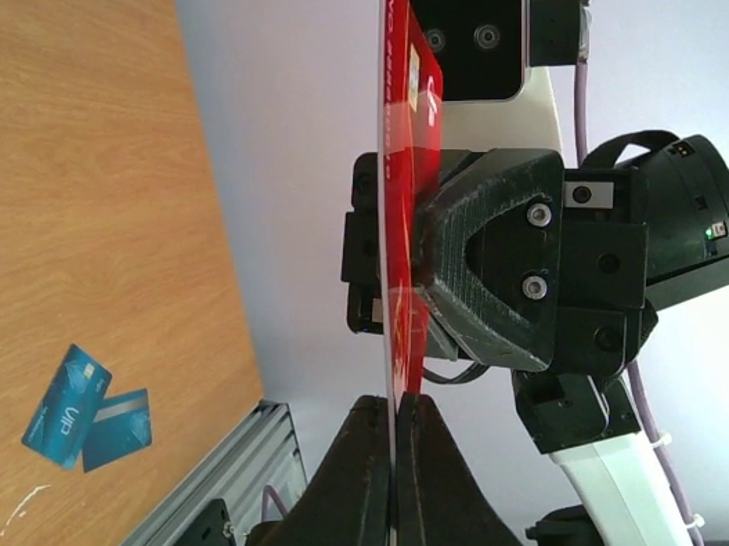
| the card at pixel (57,430) left-right offset from the jaws (cm) | left: 26.4 |
| the card at pixel (57,430) up/down offset (gripper frame) (cm) | down: 25.0 |
| the card at pixel (57,430) offset from the fingertips along pointing direction (cm) | 23.4 |
